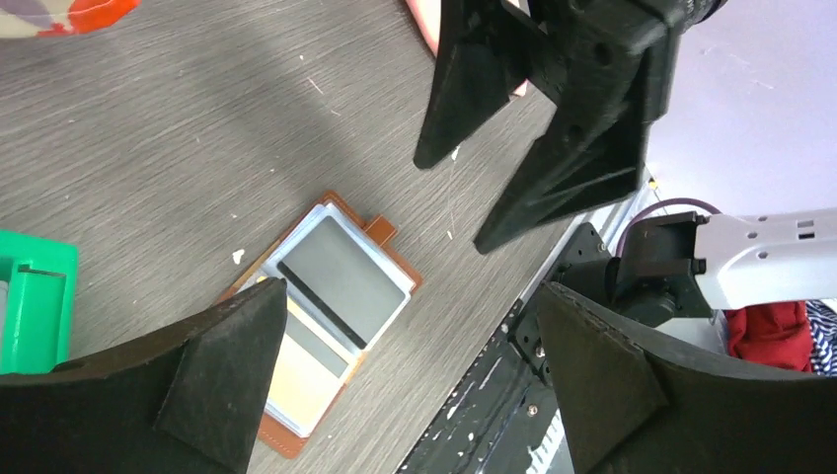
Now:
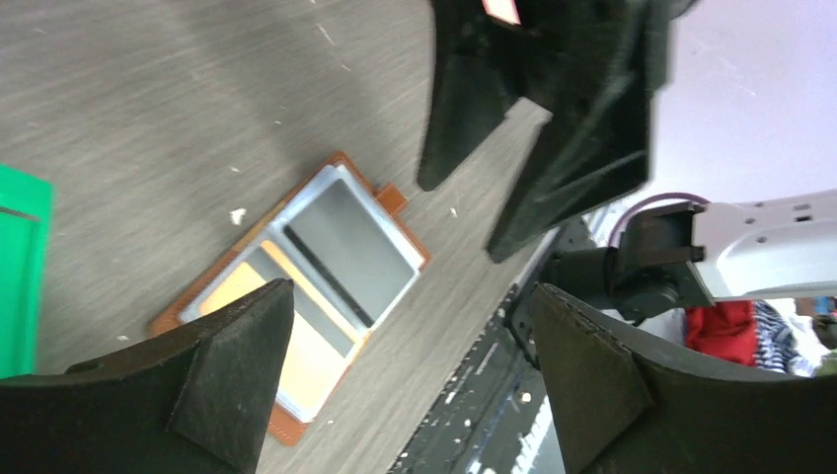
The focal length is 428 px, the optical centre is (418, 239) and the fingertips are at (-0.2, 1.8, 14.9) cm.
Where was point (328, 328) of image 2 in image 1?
[321, 351]
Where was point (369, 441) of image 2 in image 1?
[369, 454]
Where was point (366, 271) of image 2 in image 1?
[357, 297]
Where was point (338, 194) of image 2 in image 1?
[328, 229]
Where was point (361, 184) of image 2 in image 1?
[350, 219]
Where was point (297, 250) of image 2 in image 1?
[290, 282]
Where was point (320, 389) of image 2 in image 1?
[316, 406]
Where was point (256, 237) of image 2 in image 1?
[253, 274]
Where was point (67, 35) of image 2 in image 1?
[92, 121]
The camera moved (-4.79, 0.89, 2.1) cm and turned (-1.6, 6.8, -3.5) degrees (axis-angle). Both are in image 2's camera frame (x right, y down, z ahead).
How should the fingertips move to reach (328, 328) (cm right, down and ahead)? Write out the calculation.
Same point in image 1: (321, 351)
Lens distortion: small
Without the rotation = (321, 351) rotated by (1.6, -6.8, 3.5) degrees = (260, 334)
Disparity in x = 260 - 328 = -68 px
Pixels from centre = 260 - 418 = -158 px
Depth = (focal length * move right - pixels from centre * move ahead) / disparity = (428 * (-4.79) - (-158) * 2.1) / (-68) = (-2050.12 - (-331.8)) / (-68) = -1718.32 / (-68) = 25.3 cm
Right of the camera = (x - centre x) * depth / focal length = (328 - 418) * 25.3 / 428 = -5.3 cm
Down from the camera = (y - centre y) * depth / focal length = (328 - 239) * 25.3 / 428 = 5.3 cm
From the fingertips = (right, down, depth) - fingertips = (-5.3, 5.3, 25.3) - (-0.2, 1.8, 14.9) = (-5.1, 3.5, 10.4) cm
Between the fingers? no
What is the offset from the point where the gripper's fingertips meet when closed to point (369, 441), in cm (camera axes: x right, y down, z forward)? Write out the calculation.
Same point in image 1: (369, 454)
Lens distortion: small
Without the rotation = (369, 454) rotated by (1.6, -6.8, 3.5) degrees = (305, 439)
Disparity in x = 305 - 369 = -64 px
Pixels from centre = 305 - 418 = -113 px
Depth = (focal length * move right - pixels from centre * move ahead) / disparity = (428 * (-4.79) - (-113) * 2.1) / (-64) = (-2050.12 - (-237.3)) / (-64) = -1812.82 / (-64) = 28.3 cm
Right of the camera = (x - centre x) * depth / focal length = (369 - 418) * 28.3 / 428 = -3.2 cm
Down from the camera = (y - centre y) * depth / focal length = (441 - 239) * 28.3 / 428 = 13.4 cm
From the fingertips = (right, down, depth) - fingertips = (-3.2, 13.4, 28.3) - (-0.2, 1.8, 14.9) = (-3.0, 11.6, 13.4) cm
Between the fingers? no
